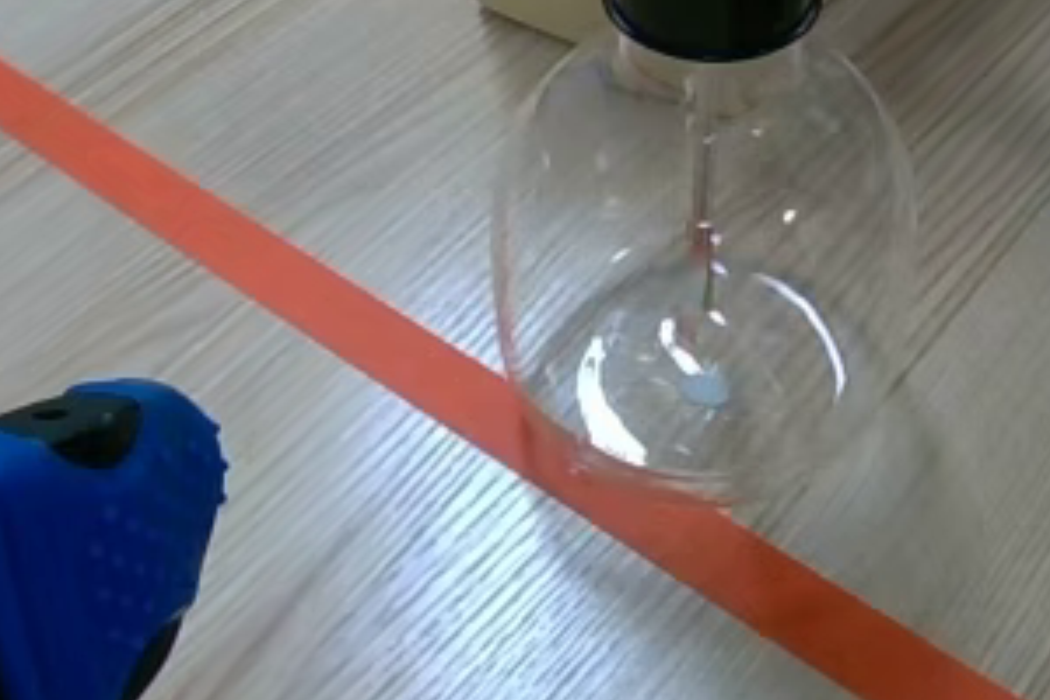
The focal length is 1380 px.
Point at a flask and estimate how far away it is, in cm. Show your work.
Pixel: (705, 180)
Endpoints: (528, 101), (891, 128)
Span in the image = sqrt((891 - 528)**2 + (128 - 101)**2) = 364 px
Actual span ~ 7.5 cm
Depth = focal length * actual span / span in the image = 1380 * 7.5 / 364 = 28.4 cm
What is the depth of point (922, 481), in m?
0.323
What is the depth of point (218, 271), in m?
0.366
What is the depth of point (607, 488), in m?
0.323
